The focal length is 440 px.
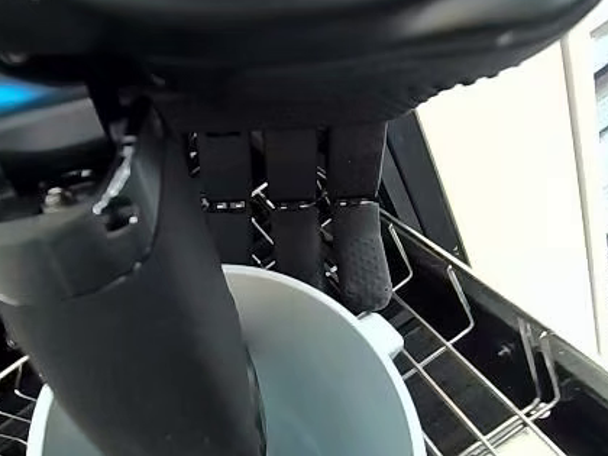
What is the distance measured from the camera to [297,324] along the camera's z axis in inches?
4.88

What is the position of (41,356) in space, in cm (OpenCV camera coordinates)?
(-4.0, 2.0, 6.2)

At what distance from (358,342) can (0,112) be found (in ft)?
0.31

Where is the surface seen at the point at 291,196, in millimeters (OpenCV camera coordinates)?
(-5, -10, 142)

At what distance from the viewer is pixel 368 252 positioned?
14.3 cm

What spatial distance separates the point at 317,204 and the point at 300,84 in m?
0.09

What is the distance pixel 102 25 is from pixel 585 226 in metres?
0.36

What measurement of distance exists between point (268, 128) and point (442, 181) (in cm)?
20.1

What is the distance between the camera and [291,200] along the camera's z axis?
0.14m

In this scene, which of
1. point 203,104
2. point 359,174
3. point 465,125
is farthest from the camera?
point 465,125

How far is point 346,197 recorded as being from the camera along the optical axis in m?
0.14

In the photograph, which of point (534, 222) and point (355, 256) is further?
point (534, 222)

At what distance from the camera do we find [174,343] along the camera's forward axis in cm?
7.0

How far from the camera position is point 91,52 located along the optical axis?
0.05m

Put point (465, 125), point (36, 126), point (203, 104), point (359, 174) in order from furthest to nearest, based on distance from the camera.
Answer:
point (465, 125), point (359, 174), point (203, 104), point (36, 126)

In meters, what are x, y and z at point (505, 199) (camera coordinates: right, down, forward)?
(0.124, -0.018, 0.294)

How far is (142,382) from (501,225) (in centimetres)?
27.9

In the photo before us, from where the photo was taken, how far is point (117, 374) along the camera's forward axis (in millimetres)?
66

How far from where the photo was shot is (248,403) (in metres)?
0.10

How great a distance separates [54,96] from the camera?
5.0 cm

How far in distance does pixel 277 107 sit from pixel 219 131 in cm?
1.6

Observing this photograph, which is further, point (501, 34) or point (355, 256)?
point (355, 256)

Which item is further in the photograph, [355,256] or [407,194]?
[407,194]
